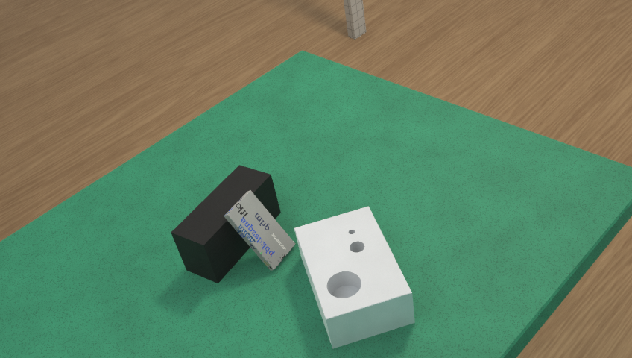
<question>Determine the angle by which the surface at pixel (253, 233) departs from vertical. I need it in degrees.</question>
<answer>approx. 35 deg</answer>
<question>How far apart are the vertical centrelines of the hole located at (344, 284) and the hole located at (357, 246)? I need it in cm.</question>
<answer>approx. 5 cm</answer>
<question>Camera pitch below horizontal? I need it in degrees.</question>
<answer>approx. 39 deg</answer>
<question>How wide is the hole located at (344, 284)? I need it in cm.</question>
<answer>approx. 3 cm</answer>
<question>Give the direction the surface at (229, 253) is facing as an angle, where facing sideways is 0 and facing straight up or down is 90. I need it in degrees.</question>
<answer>approx. 0 deg</answer>
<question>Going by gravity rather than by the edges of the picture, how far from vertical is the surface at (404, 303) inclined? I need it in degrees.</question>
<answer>approx. 0 deg</answer>
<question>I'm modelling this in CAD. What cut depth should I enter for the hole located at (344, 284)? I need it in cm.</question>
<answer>approx. 2 cm</answer>
